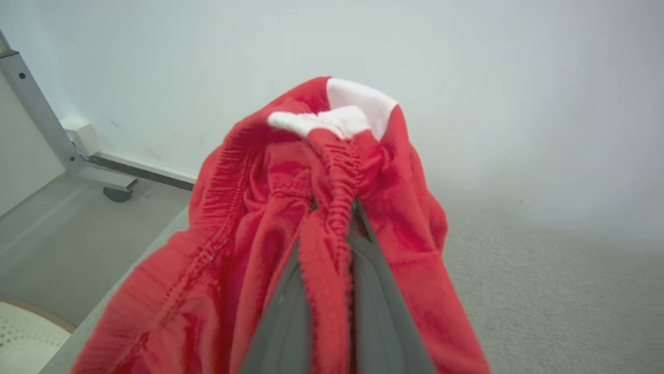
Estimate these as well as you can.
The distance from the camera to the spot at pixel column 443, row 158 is 17.8 in.
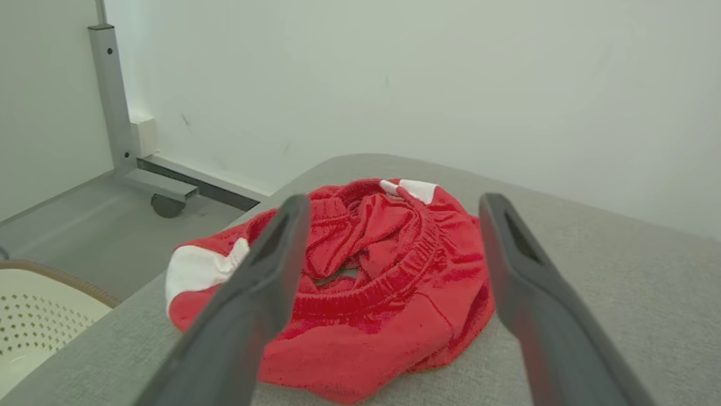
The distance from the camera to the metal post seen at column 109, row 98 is 32.3 in.
